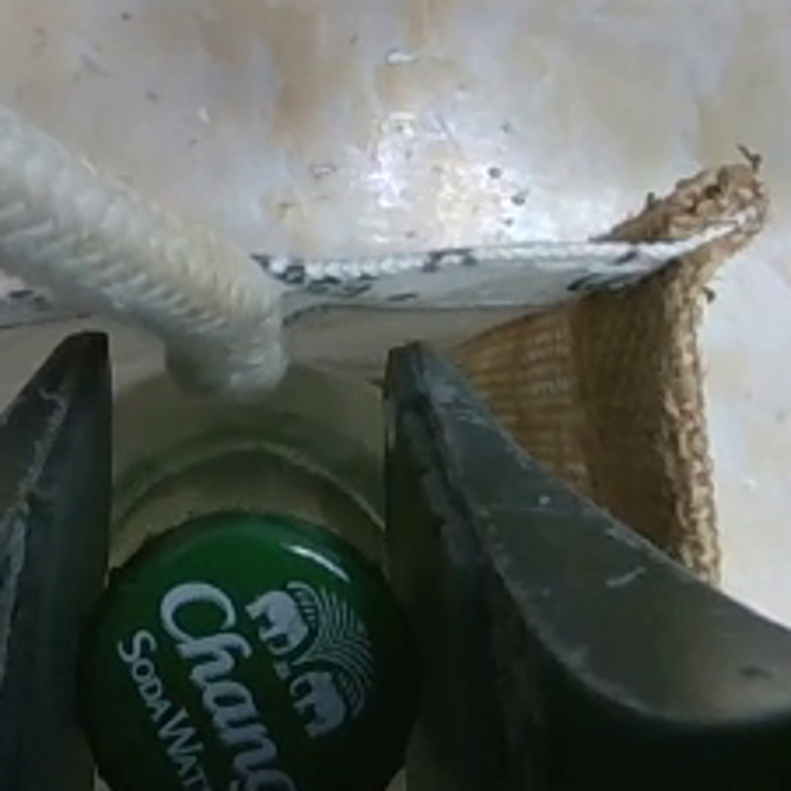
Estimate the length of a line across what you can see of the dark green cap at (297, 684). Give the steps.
Actual size ≈ 2.7 cm
Edge pixels: (82, 684), (414, 684)
Size in the image = 414 − 82 = 332 px
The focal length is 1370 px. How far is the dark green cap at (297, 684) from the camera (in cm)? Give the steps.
Depth = focal length × actual size / size in the image = 1370 × 2.7 / 332 = 11.1 cm
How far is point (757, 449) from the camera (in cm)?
28.1
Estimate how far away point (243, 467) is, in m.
0.141
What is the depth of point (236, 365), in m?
0.129
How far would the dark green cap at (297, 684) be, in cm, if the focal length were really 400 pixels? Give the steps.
Depth = focal length × actual size / size in the image = 400 × 2.7 / 332 = 3.3 cm
